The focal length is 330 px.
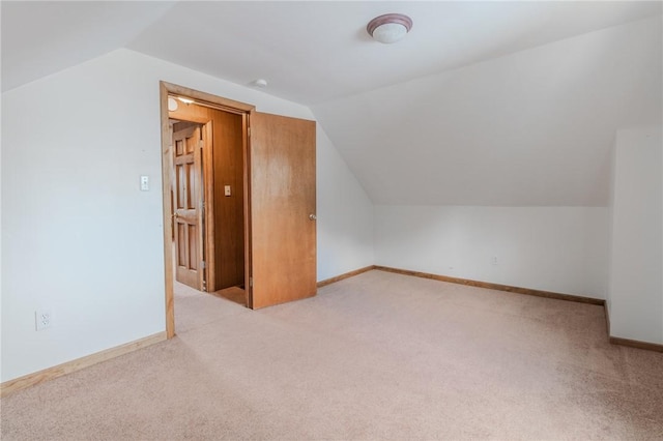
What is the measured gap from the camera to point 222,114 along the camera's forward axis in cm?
401

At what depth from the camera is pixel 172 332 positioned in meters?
2.70

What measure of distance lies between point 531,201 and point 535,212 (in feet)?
0.51

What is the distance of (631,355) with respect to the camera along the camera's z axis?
2.34 m

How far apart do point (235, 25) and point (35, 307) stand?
85.4 inches

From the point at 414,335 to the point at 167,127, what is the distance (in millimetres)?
2657

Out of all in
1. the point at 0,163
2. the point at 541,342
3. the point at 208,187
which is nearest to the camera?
the point at 0,163

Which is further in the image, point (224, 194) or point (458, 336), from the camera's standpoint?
point (224, 194)

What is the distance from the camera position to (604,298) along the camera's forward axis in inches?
133

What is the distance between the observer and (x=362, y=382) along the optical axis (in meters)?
2.03

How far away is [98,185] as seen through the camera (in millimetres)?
2297

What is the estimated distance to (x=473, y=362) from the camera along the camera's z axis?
7.45ft

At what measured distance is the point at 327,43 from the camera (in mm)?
2271

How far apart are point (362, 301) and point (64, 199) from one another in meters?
2.77

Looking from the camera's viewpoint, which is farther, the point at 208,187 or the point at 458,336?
the point at 208,187

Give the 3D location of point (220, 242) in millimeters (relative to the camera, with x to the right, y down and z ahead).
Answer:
(-1391, 278, 4066)

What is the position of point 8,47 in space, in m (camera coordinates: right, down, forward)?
(-1.30, -0.70, 1.32)

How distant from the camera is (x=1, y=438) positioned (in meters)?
1.57

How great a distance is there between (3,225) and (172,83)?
151 centimetres

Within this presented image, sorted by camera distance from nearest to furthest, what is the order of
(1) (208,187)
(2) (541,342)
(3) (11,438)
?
(3) (11,438) → (2) (541,342) → (1) (208,187)

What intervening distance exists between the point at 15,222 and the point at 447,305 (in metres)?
3.60

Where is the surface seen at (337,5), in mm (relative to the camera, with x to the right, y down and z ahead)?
(32, -1196, 1812)
